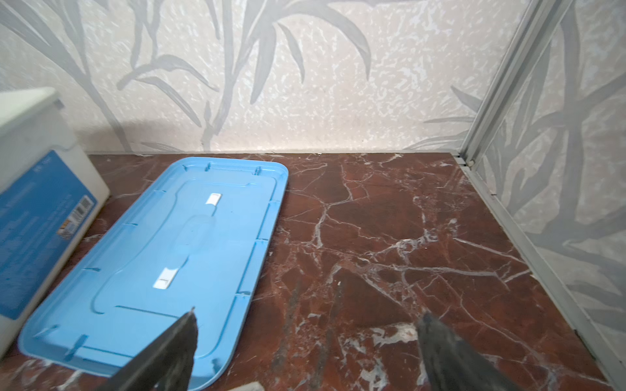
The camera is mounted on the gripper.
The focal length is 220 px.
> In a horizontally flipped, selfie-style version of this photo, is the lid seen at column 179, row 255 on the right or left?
right
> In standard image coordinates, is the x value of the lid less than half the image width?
yes
